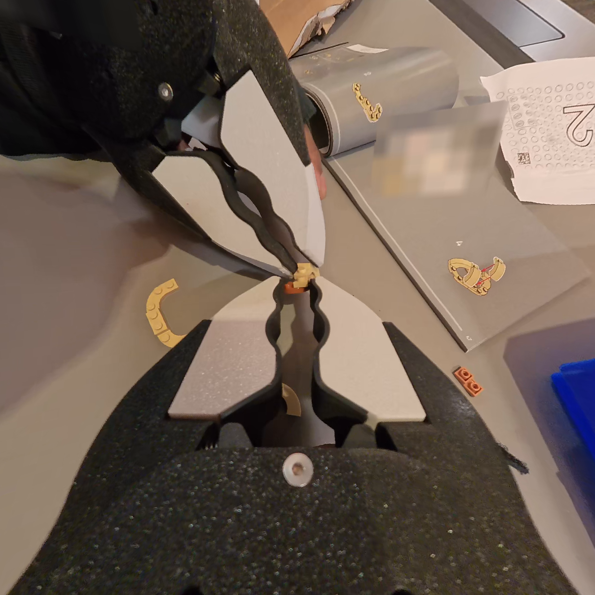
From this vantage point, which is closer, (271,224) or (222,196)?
(222,196)

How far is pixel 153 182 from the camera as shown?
4.86 inches

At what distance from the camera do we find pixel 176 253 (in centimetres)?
17.9

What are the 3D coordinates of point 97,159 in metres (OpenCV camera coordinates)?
(-0.160, -0.110, 0.200)

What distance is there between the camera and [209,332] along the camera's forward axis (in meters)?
0.09

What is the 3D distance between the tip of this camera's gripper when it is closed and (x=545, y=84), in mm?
316

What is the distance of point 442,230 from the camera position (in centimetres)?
19.5

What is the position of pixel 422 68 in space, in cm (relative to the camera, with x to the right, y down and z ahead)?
(10.3, -18.9, 20.6)

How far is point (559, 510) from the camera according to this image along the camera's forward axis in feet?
0.44

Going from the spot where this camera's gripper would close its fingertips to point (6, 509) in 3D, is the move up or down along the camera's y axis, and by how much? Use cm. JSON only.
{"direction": "down", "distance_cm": 11.3}

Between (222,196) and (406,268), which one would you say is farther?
(406,268)

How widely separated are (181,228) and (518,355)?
0.821ft

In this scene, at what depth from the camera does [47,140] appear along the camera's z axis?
184mm

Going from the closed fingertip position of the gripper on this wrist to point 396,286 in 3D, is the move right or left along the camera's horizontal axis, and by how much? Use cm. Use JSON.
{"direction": "right", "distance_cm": 7.1}

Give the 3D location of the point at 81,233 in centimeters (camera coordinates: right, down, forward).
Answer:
(-15.6, -4.7, 18.1)

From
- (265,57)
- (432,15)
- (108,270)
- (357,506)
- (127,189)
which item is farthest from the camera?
(432,15)

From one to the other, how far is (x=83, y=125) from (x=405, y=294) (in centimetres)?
19.9

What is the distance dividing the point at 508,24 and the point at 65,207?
0.55 meters

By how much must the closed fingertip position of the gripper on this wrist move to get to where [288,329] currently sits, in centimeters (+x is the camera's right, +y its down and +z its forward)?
(-0.6, 3.0, 1.9)

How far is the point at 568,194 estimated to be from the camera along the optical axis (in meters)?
0.21

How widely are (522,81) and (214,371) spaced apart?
0.36 m

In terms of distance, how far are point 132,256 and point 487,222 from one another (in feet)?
0.89

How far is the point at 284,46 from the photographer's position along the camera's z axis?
272 mm

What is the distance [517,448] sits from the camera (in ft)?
0.47

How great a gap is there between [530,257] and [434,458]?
20.9cm

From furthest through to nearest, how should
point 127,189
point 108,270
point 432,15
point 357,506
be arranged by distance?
point 432,15 → point 127,189 → point 108,270 → point 357,506

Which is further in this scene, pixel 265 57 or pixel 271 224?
pixel 271 224
